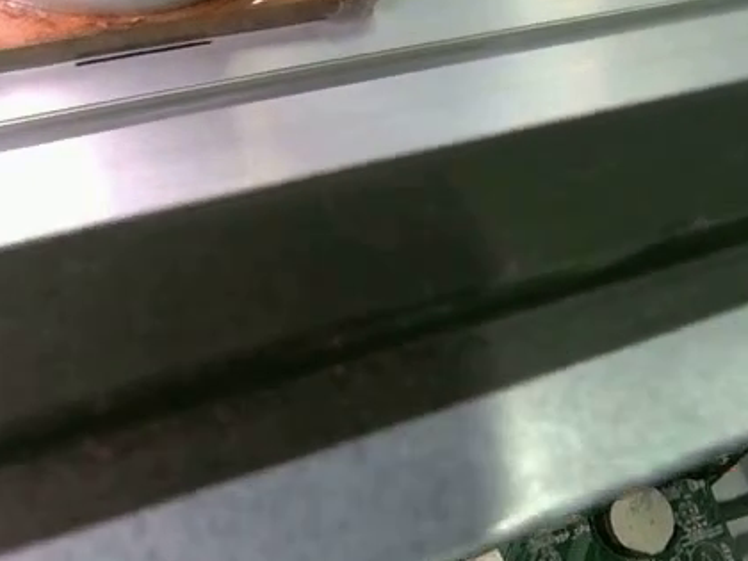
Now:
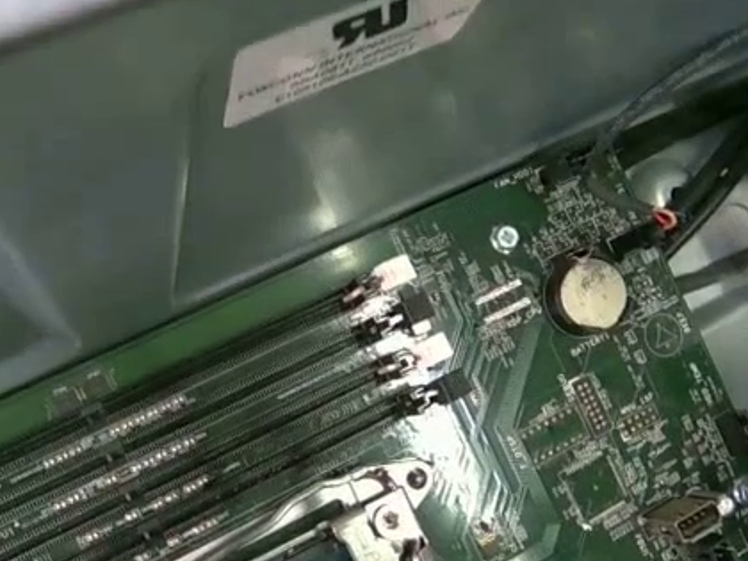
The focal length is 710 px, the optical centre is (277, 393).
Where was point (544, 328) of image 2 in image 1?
[591, 546]
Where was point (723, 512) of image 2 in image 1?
out of view
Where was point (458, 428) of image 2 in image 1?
out of view
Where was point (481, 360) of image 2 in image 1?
out of view
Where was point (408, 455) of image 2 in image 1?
out of view
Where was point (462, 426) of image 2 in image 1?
out of view
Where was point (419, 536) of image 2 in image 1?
out of view
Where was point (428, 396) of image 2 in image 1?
out of view
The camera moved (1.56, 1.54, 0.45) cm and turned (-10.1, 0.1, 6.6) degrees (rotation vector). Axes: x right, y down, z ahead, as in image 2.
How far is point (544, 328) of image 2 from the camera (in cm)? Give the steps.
Same point in image 1: (591, 546)
Lens distortion: small
Without the rotation = (591, 546) rotated by (10.1, -0.1, -6.6) degrees = (592, 383)
Shift in y = 383 - 328 = 55 px
Pixels from centre = 383 - 393 = -10 px
Depth = (focal length * move down - pixels from centre * move ahead) / shift = (710 * 1.54 - (-10) * 0.45) / 55 = (1093.4 - (-4.5)) / 55 = 1097.9 / 55 = 20.0 cm
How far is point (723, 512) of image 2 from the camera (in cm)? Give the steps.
Same point in image 1: out of view, so can't triangulate
Estimated depth: about 18.4 cm
